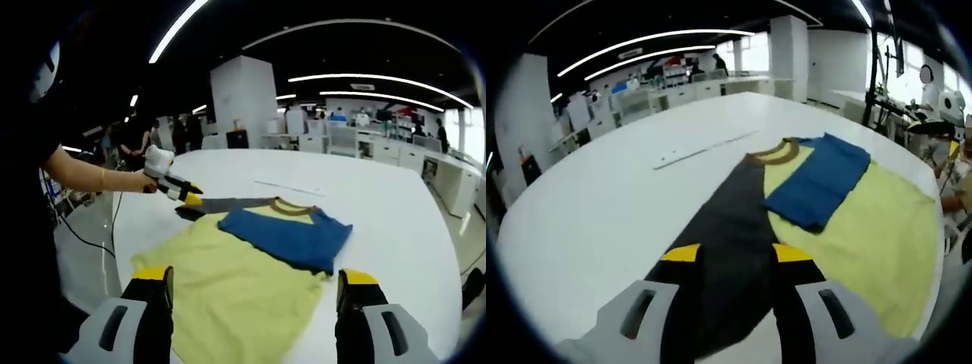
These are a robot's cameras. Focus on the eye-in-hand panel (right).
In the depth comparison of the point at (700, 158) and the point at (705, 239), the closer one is the point at (705, 239).
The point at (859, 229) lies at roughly 16.3 cm from the camera.
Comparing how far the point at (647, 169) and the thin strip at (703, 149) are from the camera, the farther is the thin strip at (703, 149).
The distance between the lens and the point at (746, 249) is 16.6 cm.
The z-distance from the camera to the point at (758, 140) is 38.3 cm.
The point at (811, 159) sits 29.4 cm from the camera.
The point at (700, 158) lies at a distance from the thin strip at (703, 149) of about 4.0 cm.
